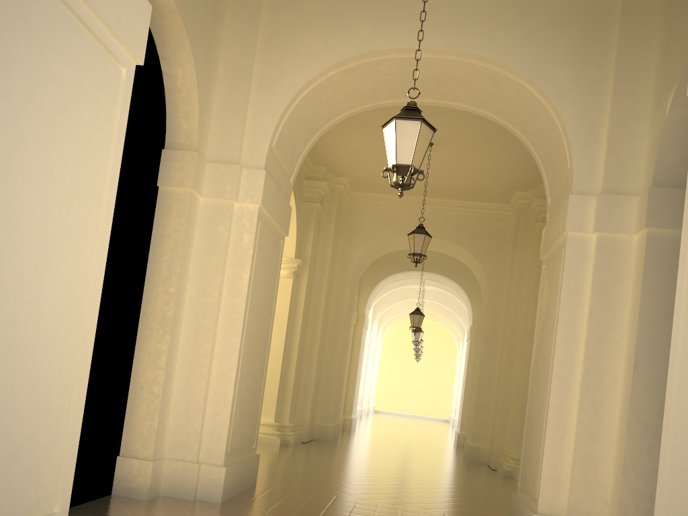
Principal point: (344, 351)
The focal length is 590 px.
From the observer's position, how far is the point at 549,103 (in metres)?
6.81

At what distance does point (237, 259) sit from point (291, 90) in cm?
216

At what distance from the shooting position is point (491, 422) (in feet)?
48.6

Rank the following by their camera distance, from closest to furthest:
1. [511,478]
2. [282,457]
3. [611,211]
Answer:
1. [611,211]
2. [282,457]
3. [511,478]

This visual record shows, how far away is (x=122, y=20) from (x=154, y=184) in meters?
3.09

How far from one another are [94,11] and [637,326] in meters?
5.48

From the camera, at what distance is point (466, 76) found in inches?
291

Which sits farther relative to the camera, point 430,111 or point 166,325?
point 430,111

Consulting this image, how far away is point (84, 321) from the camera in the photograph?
384 centimetres

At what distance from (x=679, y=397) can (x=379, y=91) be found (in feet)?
20.4

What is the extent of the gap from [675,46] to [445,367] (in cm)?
3588

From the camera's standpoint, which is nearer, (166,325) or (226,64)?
(166,325)

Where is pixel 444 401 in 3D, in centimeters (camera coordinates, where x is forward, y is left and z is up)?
(4123, -704, -347)

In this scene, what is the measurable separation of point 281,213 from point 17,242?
517cm

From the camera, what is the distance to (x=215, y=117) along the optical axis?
7.14 m

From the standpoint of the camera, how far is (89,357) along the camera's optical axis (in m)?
3.89

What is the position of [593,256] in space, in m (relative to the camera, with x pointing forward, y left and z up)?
(6.55, -2.78, 1.06)

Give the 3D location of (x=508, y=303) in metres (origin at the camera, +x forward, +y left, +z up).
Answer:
(14.38, -4.03, 1.19)

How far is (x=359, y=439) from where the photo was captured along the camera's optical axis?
17.1 metres

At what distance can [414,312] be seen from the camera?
59.0 ft

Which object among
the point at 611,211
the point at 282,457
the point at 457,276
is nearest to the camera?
the point at 611,211

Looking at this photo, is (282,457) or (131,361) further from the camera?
(282,457)

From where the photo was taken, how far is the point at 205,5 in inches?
260
